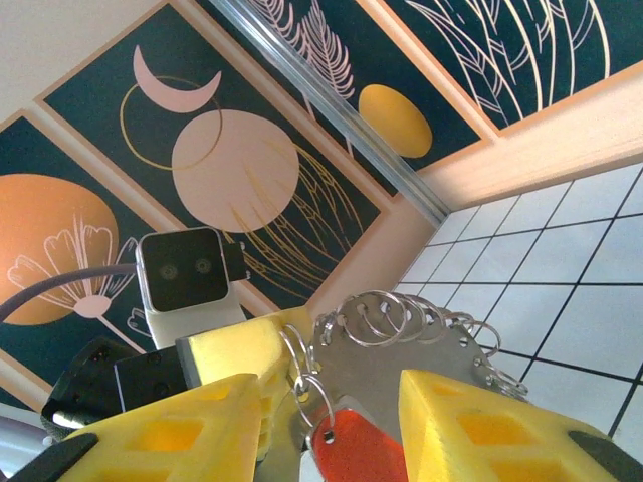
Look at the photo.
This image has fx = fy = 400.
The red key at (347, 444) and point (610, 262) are 0.42 meters apart.
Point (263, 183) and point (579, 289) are 0.58 meters apart.
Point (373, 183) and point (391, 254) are 0.16 meters apart.
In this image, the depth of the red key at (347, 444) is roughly 0.12 meters.
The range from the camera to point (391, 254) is 0.88 meters.
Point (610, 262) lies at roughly 0.42 meters from the camera.
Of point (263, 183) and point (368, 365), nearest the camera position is point (368, 365).
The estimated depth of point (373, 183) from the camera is 0.89 meters.
